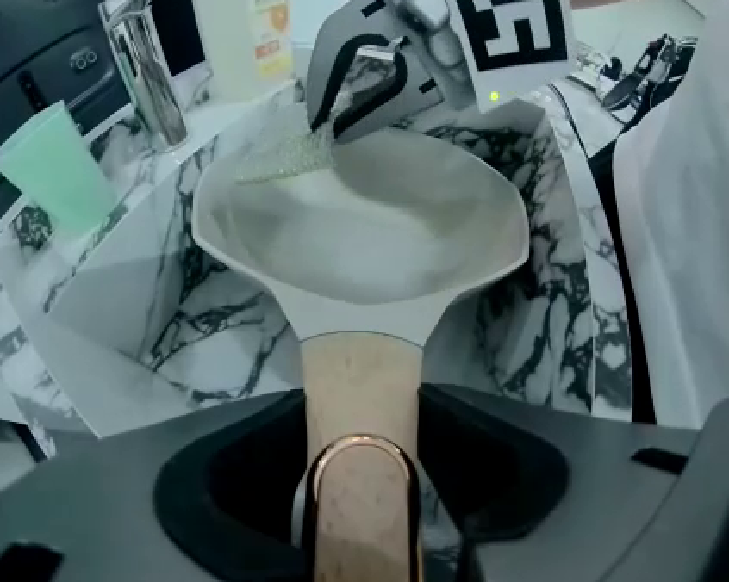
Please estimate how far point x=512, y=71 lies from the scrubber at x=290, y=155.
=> 15.9 centimetres
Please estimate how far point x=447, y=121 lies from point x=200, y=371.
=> 41.3 centimetres
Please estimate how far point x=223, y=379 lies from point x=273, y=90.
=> 34.5 centimetres
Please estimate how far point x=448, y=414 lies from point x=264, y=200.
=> 29.6 centimetres
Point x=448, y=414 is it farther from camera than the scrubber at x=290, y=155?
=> nope
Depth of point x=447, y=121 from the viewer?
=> 28.6 centimetres
